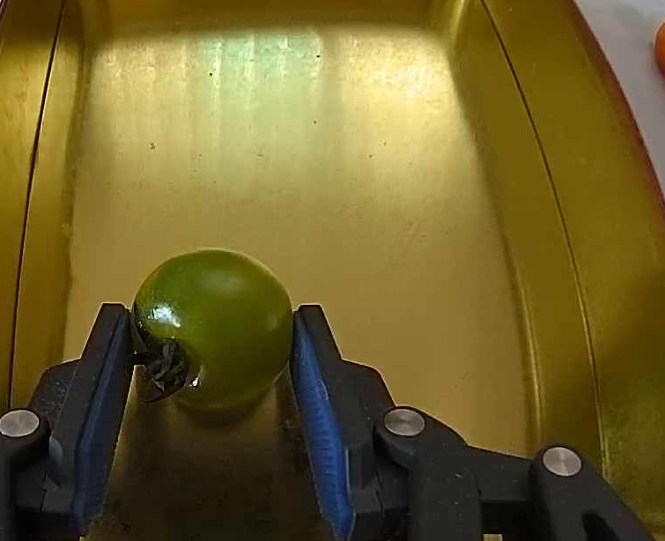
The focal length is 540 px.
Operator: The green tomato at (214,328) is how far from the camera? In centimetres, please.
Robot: 11.5 cm
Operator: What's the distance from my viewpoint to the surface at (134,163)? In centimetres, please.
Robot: 15.9 cm
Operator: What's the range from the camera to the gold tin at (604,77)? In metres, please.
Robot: 0.140 m
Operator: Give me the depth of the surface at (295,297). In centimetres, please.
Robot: 15.5 cm
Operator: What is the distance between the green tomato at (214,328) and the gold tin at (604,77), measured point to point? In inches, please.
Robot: 5.1 in
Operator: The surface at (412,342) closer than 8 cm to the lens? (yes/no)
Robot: no
